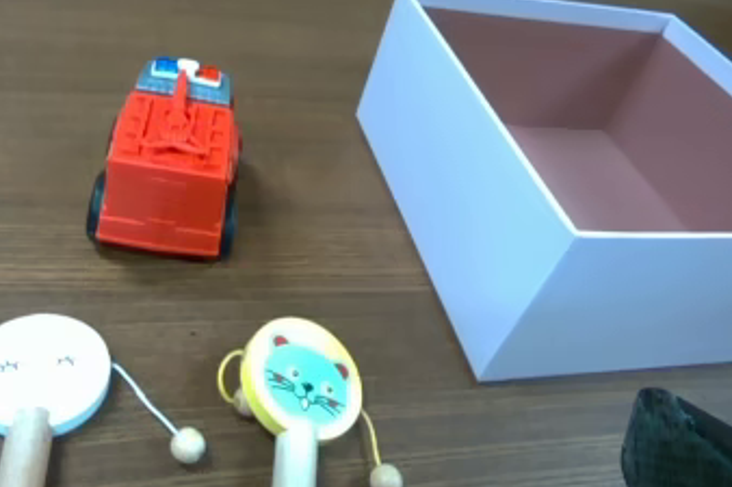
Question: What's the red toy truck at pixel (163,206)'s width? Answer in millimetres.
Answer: Roughly 50 mm

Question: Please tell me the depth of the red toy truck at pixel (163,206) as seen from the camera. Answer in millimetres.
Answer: Roughly 281 mm

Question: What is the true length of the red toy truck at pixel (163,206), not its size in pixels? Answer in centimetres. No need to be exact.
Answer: Roughly 8 cm

